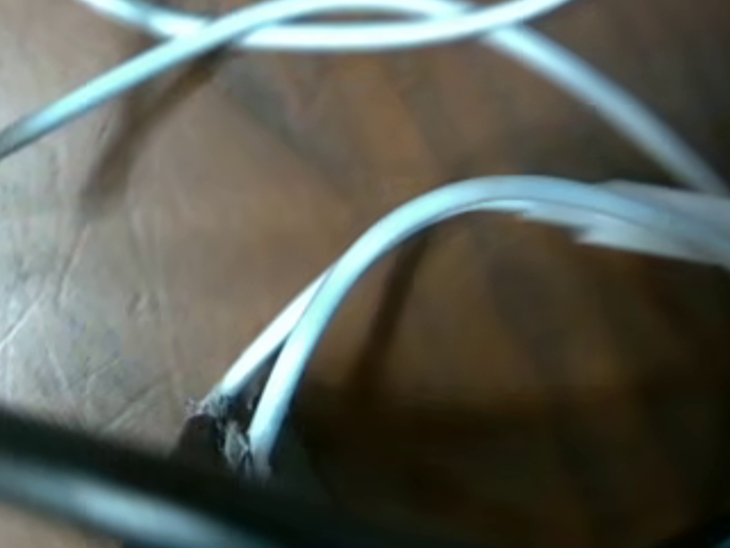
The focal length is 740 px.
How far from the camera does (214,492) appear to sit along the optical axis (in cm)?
7.8

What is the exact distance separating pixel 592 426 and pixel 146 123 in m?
0.073

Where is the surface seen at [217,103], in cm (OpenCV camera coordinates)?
(-2.0, -2.3, 9.7)

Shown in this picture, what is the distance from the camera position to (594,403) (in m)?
0.109

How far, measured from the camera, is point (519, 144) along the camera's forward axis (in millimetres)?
102

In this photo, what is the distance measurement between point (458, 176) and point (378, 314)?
2.1 cm

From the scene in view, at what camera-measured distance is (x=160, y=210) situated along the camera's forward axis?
0.098 meters

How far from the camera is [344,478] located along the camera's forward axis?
10.7 cm

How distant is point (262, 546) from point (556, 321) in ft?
0.177

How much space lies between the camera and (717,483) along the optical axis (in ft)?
0.369

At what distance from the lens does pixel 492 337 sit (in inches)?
4.16

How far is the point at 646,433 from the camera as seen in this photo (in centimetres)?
11.0

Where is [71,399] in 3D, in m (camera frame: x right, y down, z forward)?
(-0.042, 0.018, 0.101)
